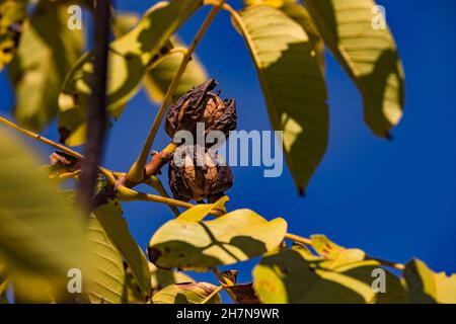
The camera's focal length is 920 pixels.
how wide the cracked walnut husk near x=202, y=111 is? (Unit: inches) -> approx. 1.7 inches
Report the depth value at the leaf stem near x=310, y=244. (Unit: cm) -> approx. 51.8 centimeters
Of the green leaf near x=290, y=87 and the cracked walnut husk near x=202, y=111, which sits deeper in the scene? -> the cracked walnut husk
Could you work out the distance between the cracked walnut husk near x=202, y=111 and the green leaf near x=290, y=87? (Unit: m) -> approx. 0.147 meters
